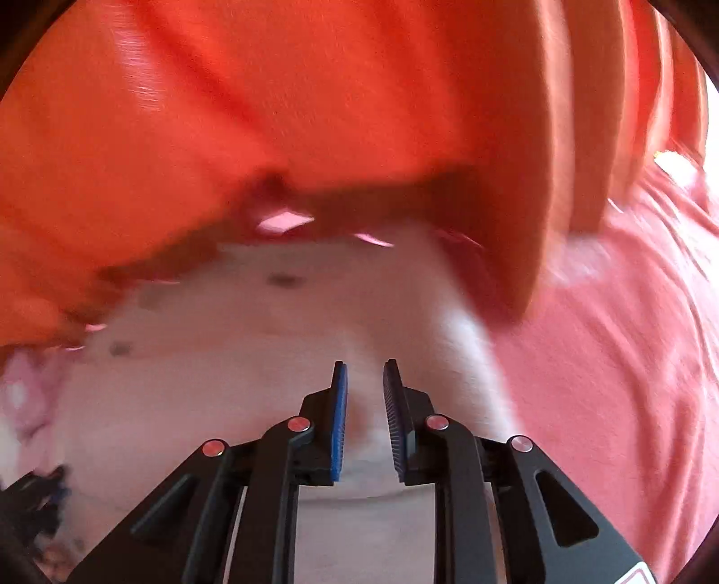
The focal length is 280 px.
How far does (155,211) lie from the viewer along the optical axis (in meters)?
0.175

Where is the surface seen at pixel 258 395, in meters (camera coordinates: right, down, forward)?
(-0.068, 0.060, 0.167)

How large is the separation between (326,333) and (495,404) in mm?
118

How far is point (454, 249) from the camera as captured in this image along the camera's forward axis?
208 mm

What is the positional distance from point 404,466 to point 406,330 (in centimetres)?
11.5

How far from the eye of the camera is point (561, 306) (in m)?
0.162

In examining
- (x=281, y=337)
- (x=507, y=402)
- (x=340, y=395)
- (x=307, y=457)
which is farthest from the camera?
(x=281, y=337)

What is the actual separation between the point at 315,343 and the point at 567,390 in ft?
0.553

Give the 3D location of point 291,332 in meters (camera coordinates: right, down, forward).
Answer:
(-0.050, 0.020, 0.194)

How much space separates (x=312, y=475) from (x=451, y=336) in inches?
4.95

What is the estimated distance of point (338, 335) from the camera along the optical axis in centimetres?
18.5

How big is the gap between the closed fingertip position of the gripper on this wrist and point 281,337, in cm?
8.8

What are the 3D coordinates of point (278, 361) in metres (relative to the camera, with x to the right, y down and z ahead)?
(-0.057, 0.039, 0.181)

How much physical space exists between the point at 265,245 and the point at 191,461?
0.221 meters

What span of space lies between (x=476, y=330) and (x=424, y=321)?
1.36 inches

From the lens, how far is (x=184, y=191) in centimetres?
17.3

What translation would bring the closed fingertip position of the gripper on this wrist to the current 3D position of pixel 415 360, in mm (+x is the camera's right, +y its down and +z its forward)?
(31, -3, 32)

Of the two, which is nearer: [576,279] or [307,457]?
[307,457]

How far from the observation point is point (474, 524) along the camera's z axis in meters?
0.038

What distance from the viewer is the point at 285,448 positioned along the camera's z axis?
6.5cm

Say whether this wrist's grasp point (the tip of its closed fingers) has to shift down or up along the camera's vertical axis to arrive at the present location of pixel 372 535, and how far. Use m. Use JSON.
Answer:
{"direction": "down", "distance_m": 0.079}

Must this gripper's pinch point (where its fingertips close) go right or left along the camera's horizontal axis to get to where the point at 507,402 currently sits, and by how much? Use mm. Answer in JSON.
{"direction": "right", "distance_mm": 81}

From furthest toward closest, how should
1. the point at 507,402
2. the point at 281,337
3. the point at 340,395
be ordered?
the point at 281,337 → the point at 507,402 → the point at 340,395

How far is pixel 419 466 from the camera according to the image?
6.4 cm

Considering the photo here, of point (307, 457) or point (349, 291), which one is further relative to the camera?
point (349, 291)

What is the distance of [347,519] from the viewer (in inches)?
4.33
